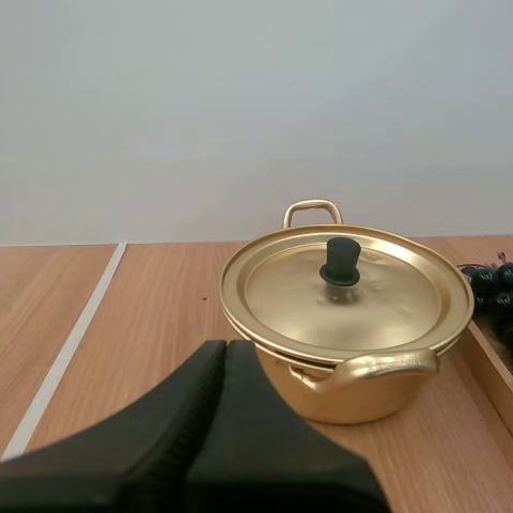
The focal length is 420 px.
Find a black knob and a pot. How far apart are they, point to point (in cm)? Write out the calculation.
Black knob: pixel (341, 271), depth: about 27.5 cm
Pot: pixel (350, 310), depth: about 25.5 cm
Difference across the image: about 2.3 cm
Depth difference = 27.5 - 25.5 = 2.0 cm
Total distance = sqrt(difference across the image^2 + depth difference^2) = sqrt(2.3^2 + 2.0^2) = 3.0 cm
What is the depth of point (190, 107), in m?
0.413
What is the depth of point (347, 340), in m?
0.234
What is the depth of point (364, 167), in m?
0.454
